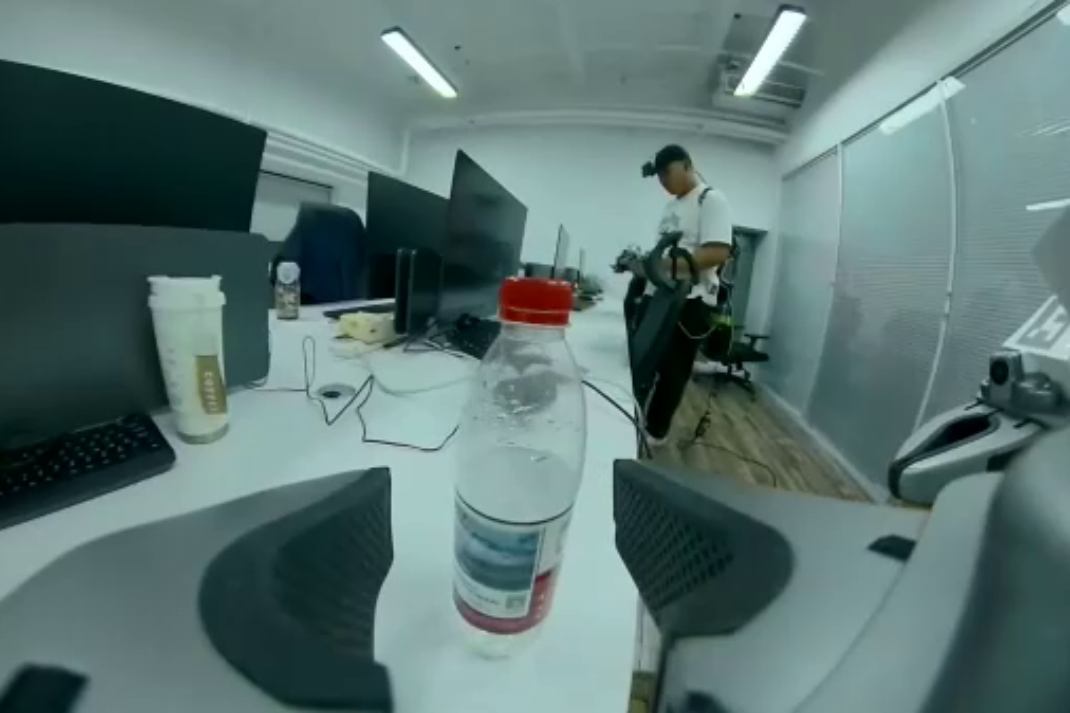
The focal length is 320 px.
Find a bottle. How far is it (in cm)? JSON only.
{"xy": [517, 460], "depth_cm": 12.4}
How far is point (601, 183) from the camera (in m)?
3.506
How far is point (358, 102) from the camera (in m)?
3.164
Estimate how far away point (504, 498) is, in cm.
12.4
